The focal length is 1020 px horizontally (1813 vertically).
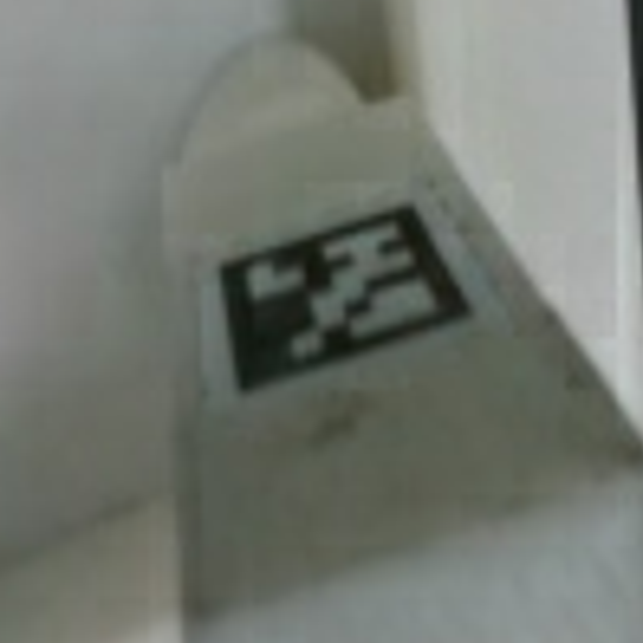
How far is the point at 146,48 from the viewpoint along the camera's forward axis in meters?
0.146

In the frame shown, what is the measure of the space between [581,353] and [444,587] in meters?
0.018

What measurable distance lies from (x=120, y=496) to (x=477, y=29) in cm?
6.9

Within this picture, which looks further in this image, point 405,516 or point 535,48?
point 535,48

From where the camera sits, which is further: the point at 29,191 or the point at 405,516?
the point at 29,191

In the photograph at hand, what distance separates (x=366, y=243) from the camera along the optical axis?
3.80 inches

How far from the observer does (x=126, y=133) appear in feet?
0.485

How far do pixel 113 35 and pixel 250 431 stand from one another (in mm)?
77

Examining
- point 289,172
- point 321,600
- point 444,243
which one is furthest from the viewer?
point 289,172

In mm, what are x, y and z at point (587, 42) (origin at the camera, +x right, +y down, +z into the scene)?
(34, -20, 129)

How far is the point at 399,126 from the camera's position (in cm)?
11.7

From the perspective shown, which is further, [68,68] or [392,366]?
[68,68]

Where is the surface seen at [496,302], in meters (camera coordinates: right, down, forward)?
(0.014, -0.001, 0.083)

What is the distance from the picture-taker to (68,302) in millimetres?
151

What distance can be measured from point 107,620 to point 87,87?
4.2 centimetres

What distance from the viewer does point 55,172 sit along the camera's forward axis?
5.81 inches

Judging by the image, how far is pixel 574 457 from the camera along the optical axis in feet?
0.219

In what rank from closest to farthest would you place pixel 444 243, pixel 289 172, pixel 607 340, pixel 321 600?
1. pixel 321 600
2. pixel 444 243
3. pixel 289 172
4. pixel 607 340

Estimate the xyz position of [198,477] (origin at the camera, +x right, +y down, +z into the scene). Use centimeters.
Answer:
(-0.9, 0.6, 7.5)

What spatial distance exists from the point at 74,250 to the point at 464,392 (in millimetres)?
88

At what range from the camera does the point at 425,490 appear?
0.068 m

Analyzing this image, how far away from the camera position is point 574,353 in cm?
7.6

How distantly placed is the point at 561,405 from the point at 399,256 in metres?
0.025
